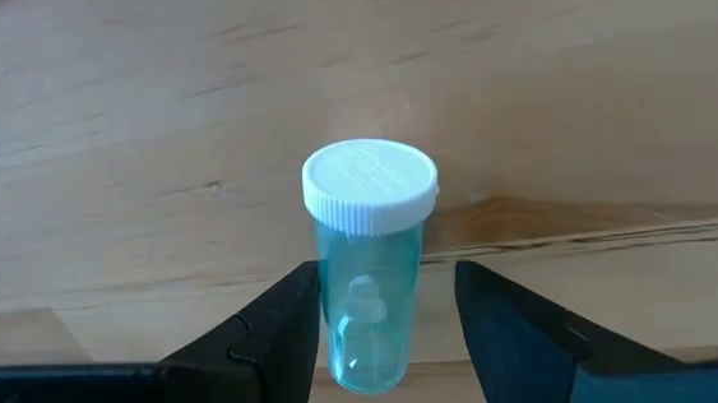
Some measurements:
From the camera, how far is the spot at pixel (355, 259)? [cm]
Somewhere near 8.9 cm.
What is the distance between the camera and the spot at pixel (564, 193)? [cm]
Roughly 9.3 cm from the viewpoint.
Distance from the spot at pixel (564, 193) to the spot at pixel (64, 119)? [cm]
Roughly 11.8 cm.
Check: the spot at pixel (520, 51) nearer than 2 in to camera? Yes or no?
No
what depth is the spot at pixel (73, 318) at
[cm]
Close to 13.5 cm.
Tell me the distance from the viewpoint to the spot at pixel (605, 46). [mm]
The camera is 77 mm from the spot at pixel (605, 46).
